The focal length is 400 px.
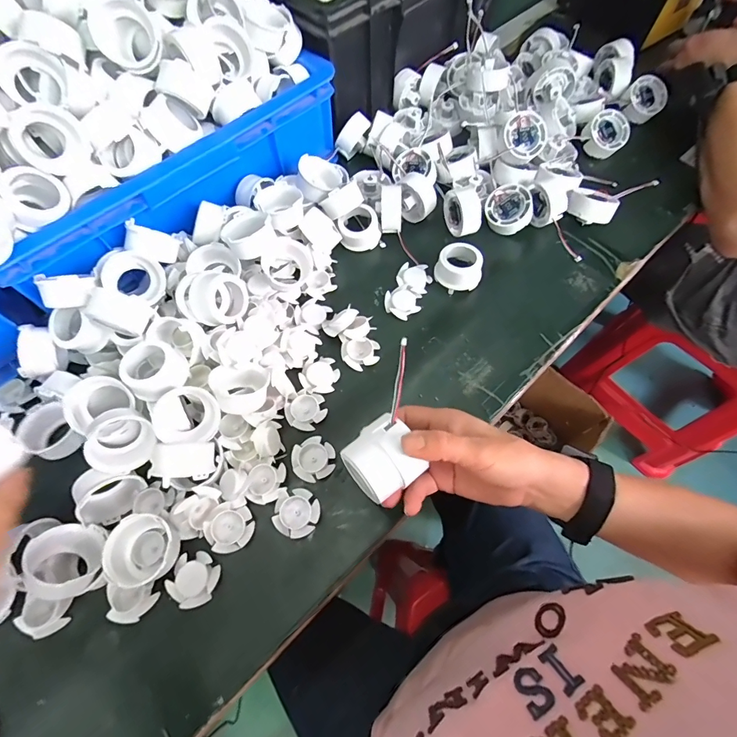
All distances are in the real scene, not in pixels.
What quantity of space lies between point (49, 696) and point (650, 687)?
419mm

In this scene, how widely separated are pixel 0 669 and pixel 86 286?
12.48 inches

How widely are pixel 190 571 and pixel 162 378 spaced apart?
0.167 metres

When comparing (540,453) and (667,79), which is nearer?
(540,453)

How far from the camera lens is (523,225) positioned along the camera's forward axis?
483 millimetres

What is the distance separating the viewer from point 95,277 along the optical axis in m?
0.383

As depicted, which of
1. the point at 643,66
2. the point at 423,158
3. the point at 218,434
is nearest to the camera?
the point at 218,434

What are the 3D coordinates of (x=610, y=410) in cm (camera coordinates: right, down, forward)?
(61.4, 10.6, 101.3)

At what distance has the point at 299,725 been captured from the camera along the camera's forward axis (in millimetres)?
508

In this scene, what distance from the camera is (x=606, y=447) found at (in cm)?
112.3

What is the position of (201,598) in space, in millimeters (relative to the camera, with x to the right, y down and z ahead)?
(-139, 192, 335)

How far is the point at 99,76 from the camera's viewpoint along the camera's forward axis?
38.8 centimetres

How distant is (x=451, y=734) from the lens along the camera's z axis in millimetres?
217

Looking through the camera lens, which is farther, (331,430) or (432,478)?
(331,430)

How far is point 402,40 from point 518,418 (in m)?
0.891

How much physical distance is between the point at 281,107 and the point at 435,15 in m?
0.287

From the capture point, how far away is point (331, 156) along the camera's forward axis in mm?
543

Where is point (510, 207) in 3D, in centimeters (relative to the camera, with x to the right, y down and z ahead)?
(17.1, -19.4, 47.9)

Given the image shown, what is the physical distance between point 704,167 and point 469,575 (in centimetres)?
61.2

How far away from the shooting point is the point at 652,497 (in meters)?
0.316

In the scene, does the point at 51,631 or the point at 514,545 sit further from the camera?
the point at 514,545

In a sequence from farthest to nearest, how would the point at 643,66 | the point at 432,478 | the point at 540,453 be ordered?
1. the point at 643,66
2. the point at 432,478
3. the point at 540,453

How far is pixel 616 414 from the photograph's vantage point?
101.3cm
